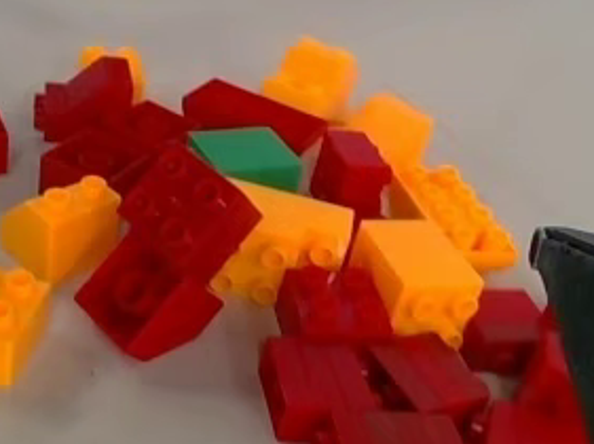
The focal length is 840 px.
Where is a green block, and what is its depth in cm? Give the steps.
Pixel: (248, 153)
Endpoints: (190, 138), (301, 165)
Size in the image = sqrt((301 - 190)**2 + (165 - 138)**2) = 114 px
Real size ~ 4.5 cm
Depth = focal length * real size / size in the image = 840 * 4.5 / 114 = 33.2 cm
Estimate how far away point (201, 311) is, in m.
0.276
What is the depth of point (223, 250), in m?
0.269
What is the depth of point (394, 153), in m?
0.386
